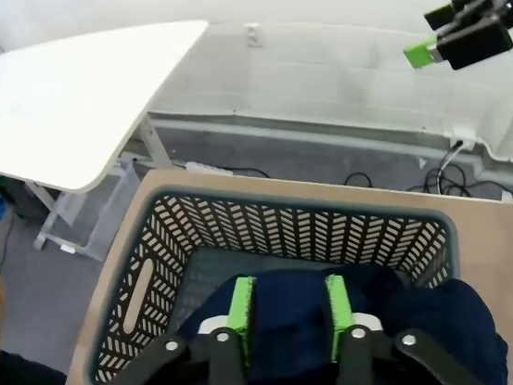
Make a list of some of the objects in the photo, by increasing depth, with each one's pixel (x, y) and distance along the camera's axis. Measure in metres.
1. white wall outlet: [253, 34], 1.359 m
2. white wall outlet: [468, 135], 1.439 m
3. black cable: [455, 148], 1.478 m

